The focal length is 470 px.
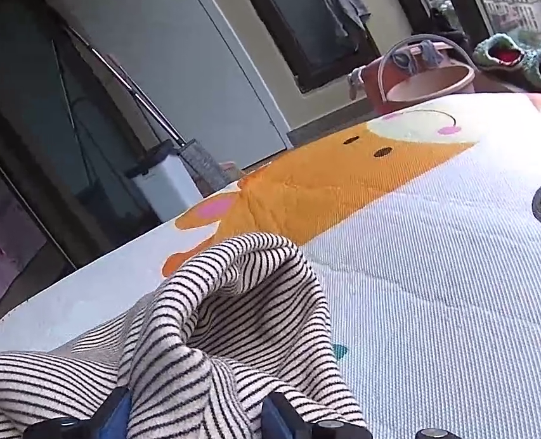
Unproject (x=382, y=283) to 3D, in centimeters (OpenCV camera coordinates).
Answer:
(5.8, 3.1, 23.9)

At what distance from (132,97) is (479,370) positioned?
88.81 inches

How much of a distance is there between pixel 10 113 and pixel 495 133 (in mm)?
1590

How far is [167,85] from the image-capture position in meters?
2.303

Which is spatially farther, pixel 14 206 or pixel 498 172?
pixel 14 206

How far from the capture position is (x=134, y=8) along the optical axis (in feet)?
6.970

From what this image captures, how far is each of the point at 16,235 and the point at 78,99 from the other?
762mm

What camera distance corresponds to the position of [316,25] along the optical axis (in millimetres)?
2216

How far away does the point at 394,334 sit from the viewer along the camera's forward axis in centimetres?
20.5

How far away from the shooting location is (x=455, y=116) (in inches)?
14.61

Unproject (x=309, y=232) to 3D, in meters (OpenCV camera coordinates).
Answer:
(0.026, 0.009, 0.319)

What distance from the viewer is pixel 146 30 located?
217.8 cm

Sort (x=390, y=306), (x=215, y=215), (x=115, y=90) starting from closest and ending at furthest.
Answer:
(x=390, y=306)
(x=215, y=215)
(x=115, y=90)

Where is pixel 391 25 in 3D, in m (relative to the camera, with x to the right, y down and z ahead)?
(0.618, -0.972, 2.172)

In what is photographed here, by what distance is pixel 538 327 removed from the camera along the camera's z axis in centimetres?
16.2

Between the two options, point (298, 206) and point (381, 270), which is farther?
point (298, 206)

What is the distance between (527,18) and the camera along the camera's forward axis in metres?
1.173

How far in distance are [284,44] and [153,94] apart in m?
0.703

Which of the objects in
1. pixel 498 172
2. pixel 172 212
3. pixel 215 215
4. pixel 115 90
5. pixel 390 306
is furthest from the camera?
pixel 115 90

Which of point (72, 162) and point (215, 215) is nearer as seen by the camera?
point (215, 215)

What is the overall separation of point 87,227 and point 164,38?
1099mm

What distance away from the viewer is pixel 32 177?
1523 millimetres

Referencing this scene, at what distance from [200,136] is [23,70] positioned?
969mm
